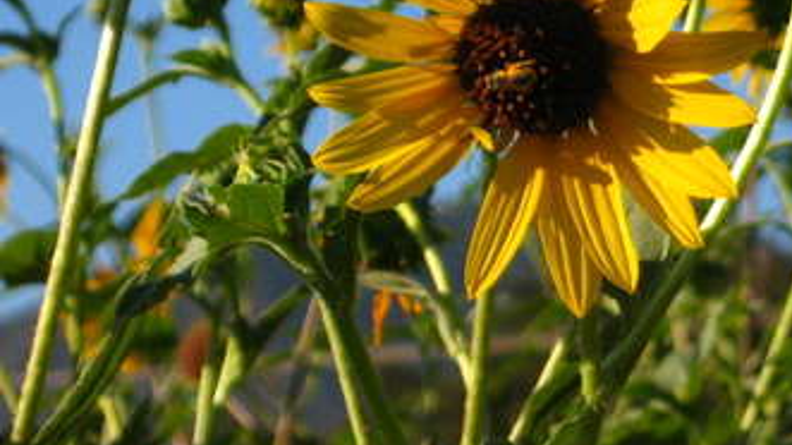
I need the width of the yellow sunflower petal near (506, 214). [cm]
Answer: 1.0 centimetres
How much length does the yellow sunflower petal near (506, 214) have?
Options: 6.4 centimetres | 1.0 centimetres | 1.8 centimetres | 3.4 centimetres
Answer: 3.4 centimetres
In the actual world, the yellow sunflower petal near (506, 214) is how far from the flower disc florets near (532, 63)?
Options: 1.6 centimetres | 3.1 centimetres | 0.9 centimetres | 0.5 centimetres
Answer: 3.1 centimetres
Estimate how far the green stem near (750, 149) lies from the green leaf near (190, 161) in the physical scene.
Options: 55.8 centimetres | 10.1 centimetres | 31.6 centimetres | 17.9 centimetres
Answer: 17.9 centimetres
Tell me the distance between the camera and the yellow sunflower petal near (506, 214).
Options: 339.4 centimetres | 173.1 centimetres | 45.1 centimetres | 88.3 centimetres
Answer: 45.1 centimetres
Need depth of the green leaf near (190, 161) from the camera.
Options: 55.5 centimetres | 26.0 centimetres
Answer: 55.5 centimetres
